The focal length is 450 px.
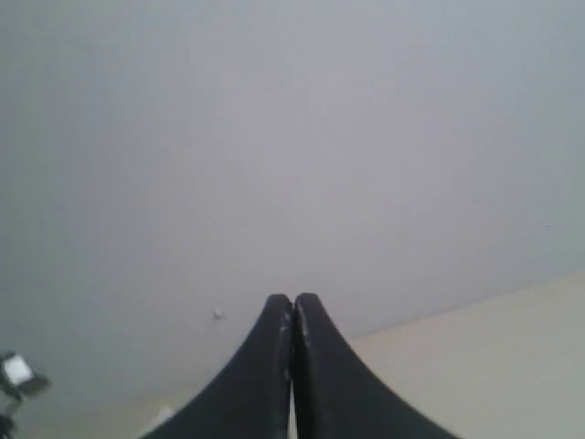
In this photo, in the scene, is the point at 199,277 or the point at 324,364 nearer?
the point at 324,364

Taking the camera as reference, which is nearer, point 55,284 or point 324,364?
point 324,364

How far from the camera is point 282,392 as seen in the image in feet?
0.252

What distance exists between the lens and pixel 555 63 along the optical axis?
576 mm

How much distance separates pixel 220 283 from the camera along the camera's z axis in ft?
2.639

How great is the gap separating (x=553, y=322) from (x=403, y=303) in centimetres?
21.7

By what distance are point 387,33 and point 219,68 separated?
0.811ft

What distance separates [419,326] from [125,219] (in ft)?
1.744

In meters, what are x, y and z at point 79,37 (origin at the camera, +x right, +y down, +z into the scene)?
(-0.331, -0.258, 0.714)

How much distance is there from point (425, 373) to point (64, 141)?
2.238 ft

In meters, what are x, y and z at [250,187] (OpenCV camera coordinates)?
(-0.065, -0.023, 0.730)

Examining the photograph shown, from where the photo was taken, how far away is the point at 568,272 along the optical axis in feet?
2.113

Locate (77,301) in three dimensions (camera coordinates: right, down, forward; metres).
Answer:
(-0.423, 0.196, 0.899)

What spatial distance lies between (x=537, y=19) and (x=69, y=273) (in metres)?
0.881

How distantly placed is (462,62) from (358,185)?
21.8 cm

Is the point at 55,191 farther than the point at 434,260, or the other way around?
the point at 55,191

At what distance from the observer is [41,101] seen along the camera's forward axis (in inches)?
30.16

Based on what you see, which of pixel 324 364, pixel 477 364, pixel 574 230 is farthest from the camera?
pixel 574 230

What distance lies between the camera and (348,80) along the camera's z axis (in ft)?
2.104

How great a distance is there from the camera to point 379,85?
63.3 cm

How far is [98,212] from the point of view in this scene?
2.684 feet

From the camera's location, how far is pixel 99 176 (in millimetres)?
791

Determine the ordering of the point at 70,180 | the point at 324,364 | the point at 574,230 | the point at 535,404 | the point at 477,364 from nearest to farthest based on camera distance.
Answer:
the point at 324,364 → the point at 535,404 → the point at 477,364 → the point at 574,230 → the point at 70,180
